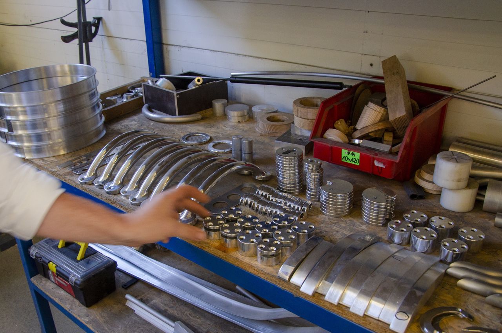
Question: Measured side to side, is the wooden cutting block at (396, 94) larger than 0.3 ft?
[1] Yes
[2] No
Answer: 2

Question: Give me the depth of the wooden cutting block at (396, 94).
[1] 2 ft
[2] 5 ft
Answer: 2

Question: which one closer to camera, the black metal rod at (268, 81) or the red plastic storage bin at (377, 160)?
[1] the black metal rod
[2] the red plastic storage bin
Answer: 2

Question: Can the hand, opened 0.1 ft, get around the black metal rod at (268, 81)?
[1] Yes
[2] No
Answer: 1

